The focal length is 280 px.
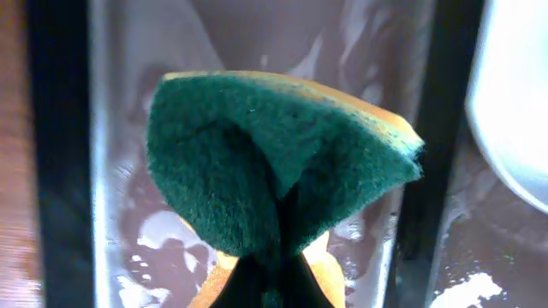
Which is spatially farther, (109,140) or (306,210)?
(109,140)

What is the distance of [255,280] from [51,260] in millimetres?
178

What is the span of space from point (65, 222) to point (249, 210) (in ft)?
0.495

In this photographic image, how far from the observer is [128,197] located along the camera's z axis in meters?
0.165

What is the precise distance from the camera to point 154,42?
0.150 meters

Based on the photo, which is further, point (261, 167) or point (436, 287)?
point (436, 287)

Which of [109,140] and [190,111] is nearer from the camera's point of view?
[190,111]

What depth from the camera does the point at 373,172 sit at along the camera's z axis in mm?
75

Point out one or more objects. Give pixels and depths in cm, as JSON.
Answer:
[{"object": "sponge", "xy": [274, 162], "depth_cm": 8.3}, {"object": "small black tray", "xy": [59, 171], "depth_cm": 16.4}]

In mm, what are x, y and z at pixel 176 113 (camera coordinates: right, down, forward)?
(-28, -12, 79)

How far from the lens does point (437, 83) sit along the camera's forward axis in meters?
0.144

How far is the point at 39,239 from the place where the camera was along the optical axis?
0.174 meters

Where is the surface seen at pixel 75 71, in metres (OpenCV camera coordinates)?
(-0.112, -0.047, 0.154)

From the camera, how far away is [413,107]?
0.147 metres

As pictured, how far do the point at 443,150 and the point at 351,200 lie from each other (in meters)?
0.103

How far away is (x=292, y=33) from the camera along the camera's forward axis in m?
0.146

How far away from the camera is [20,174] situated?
17.2 cm

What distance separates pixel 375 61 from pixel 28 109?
0.667 feet
